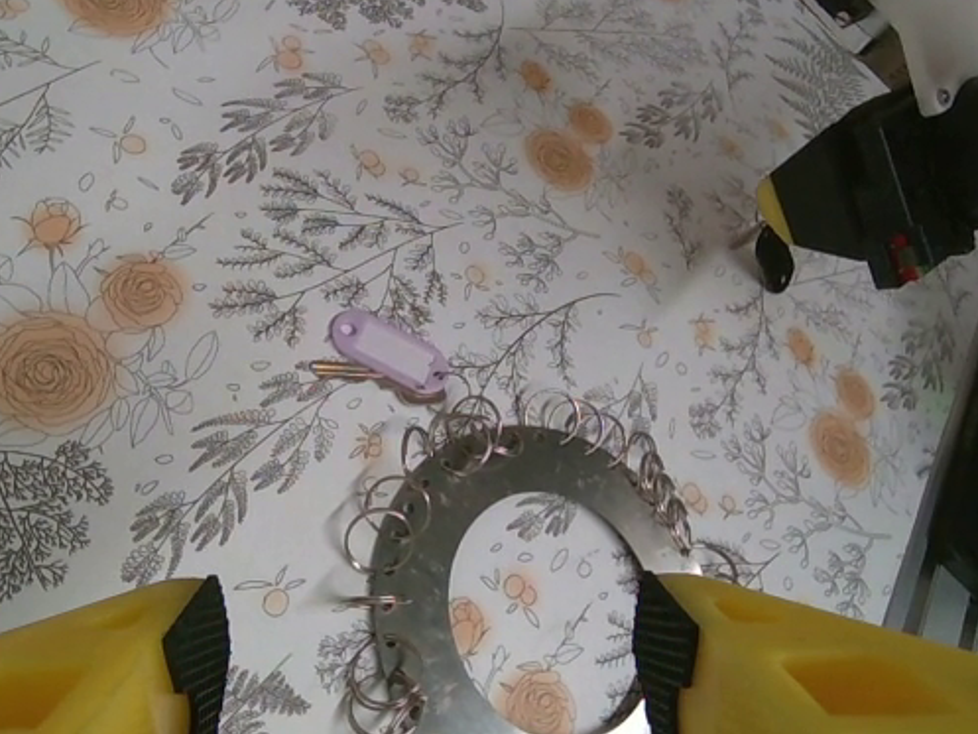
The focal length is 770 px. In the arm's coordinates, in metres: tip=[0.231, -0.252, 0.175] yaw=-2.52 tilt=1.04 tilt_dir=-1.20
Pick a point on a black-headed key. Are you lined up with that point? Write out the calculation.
Black-headed key: pixel (776, 262)
Going straight down, the gripper lands at: (213, 711)
Gap right in the picture ≈ 0.265 m
Gap up in the picture ≈ 0.220 m
Picture right, in the arm's axes = (cos(yaw), sin(yaw)) = (cos(-2.52), sin(-2.52)) = (-0.813, -0.582)
Picture up, in the arm's axes = (-sin(yaw), cos(yaw)) = (0.582, -0.813)
Move = gap right × picture right + gap up × picture up = 0.265 × (-0.813, -0.582) + 0.220 × (0.582, -0.813) = (-0.087, -0.333) m
Goal = tip + move = (0.231, -0.252) + (-0.087, -0.333) = (0.144, -0.585) m
Distance to move = √((-0.087)² + (-0.333)²) = 0.344 m
Lined up (within 0.02 m)? 0.344 ≥ 0.02, so no
